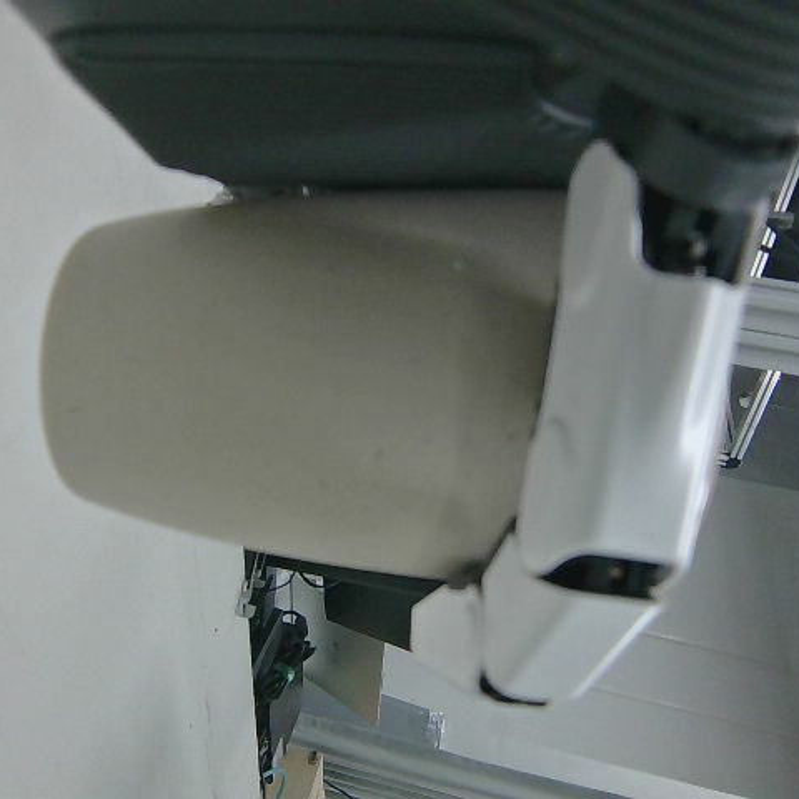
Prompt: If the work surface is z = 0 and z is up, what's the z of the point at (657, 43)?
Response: 27.0 centimetres

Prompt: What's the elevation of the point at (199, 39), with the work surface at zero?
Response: 22.6 centimetres

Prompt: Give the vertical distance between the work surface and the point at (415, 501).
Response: 25.4 centimetres

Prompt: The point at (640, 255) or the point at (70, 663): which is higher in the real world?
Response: the point at (640, 255)

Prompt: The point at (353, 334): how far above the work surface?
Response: 24.1 centimetres

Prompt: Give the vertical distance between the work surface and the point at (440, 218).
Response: 25.0 centimetres

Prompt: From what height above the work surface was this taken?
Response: 26.3 centimetres

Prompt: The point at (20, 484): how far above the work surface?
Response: 0.0 centimetres

